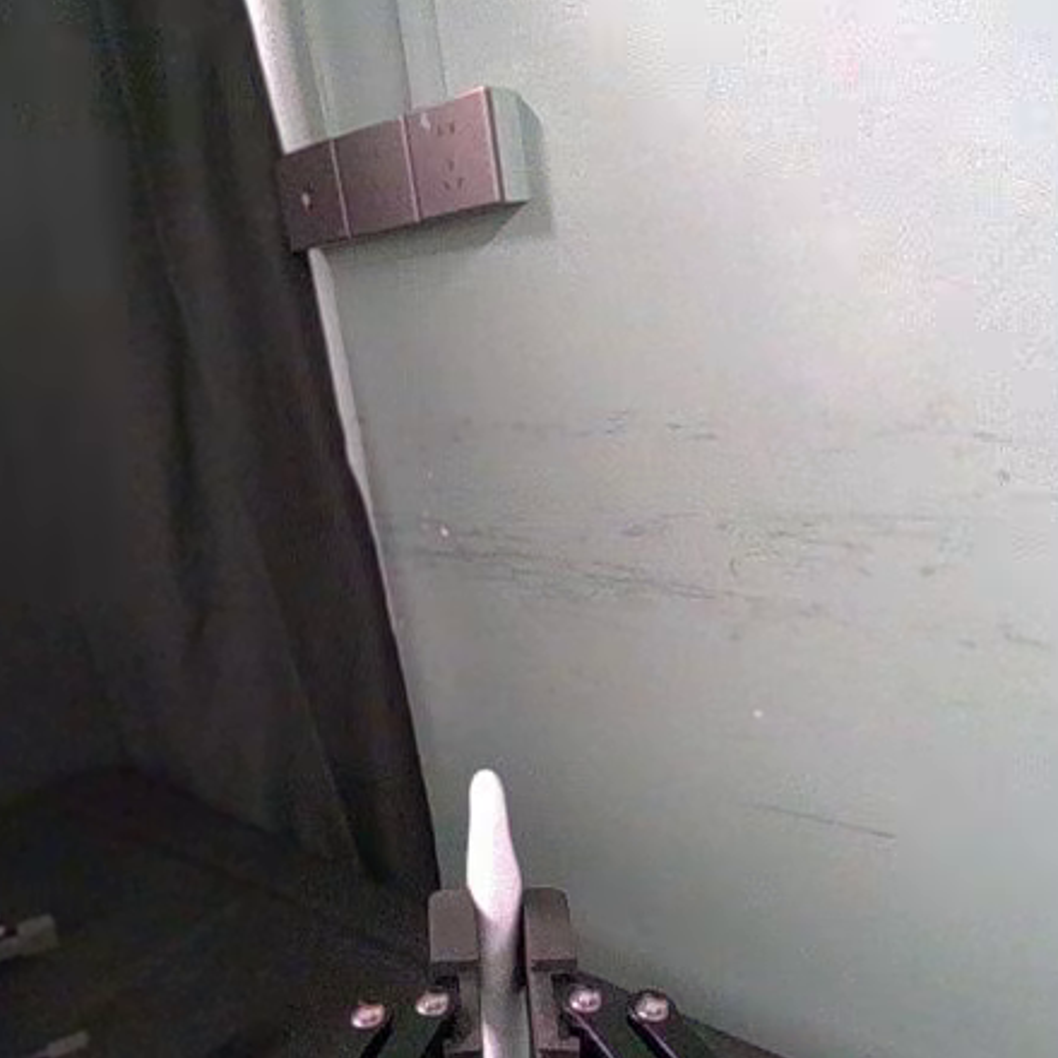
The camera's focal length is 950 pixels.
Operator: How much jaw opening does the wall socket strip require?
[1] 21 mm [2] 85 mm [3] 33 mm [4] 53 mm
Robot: 2
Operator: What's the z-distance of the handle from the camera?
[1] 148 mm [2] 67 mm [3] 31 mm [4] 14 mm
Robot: 1
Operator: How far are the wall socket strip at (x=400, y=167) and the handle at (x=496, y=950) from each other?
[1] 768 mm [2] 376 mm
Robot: 1
